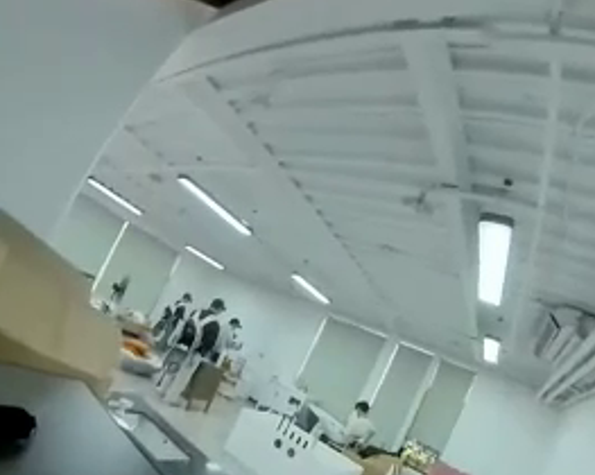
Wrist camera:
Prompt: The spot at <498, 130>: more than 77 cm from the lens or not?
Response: Yes.

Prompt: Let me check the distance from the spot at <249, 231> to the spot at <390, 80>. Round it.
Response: 310 cm.

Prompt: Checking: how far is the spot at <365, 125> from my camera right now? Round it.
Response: 220 cm.

